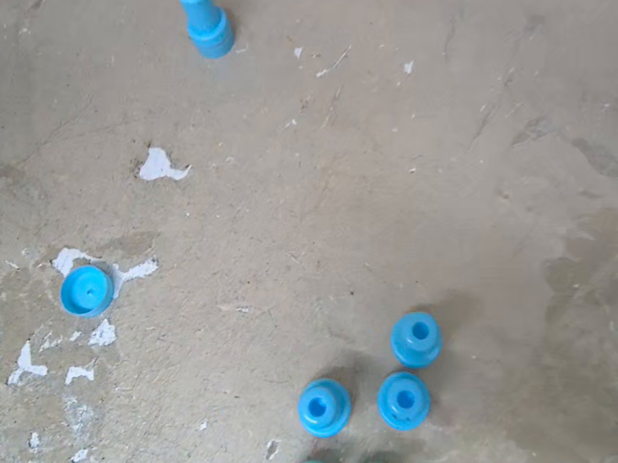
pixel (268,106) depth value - 29 cm
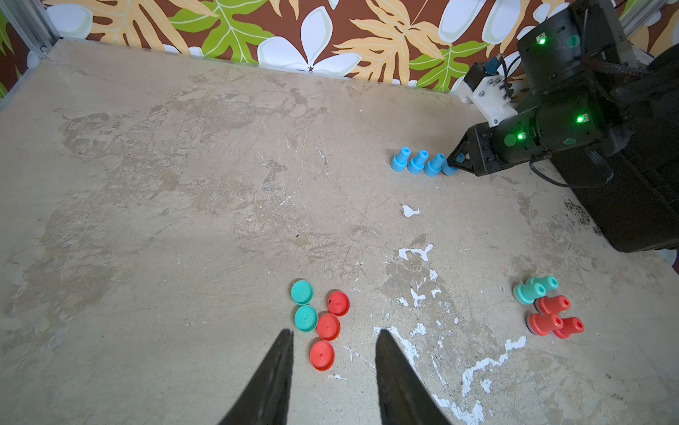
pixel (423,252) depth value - 35 cm
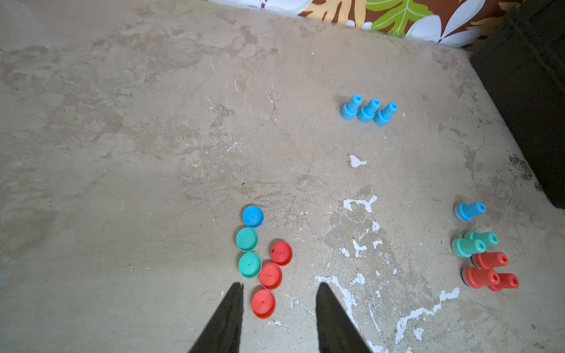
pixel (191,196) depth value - 26 cm
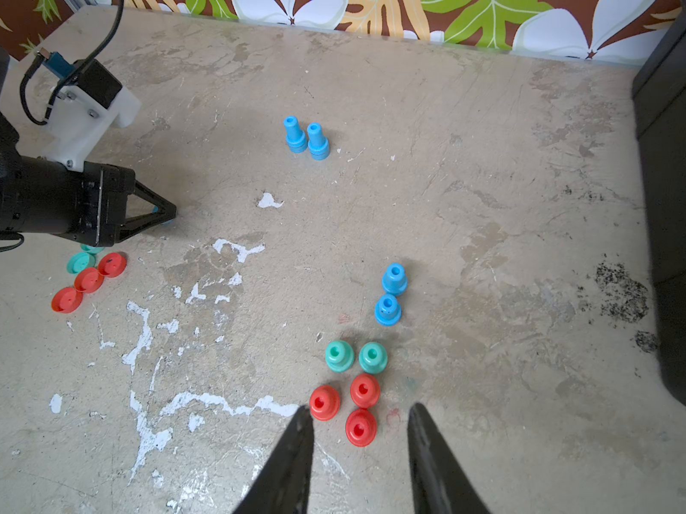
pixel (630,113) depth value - 35 cm
